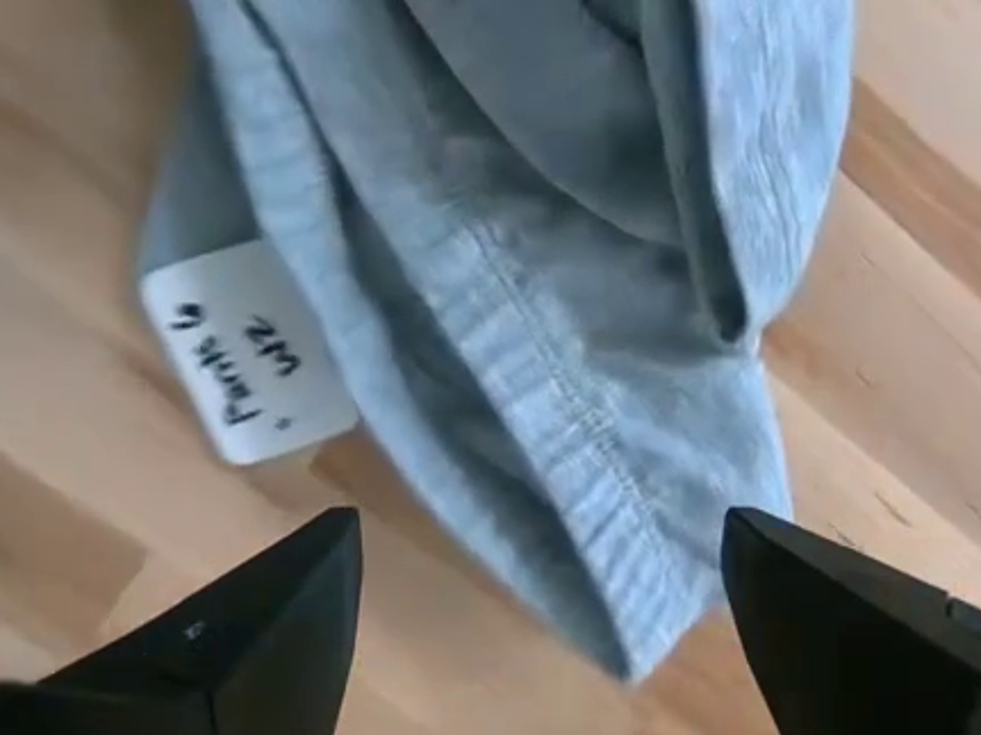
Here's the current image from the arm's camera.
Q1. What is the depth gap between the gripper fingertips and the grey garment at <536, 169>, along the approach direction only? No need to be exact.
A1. Around 7 cm

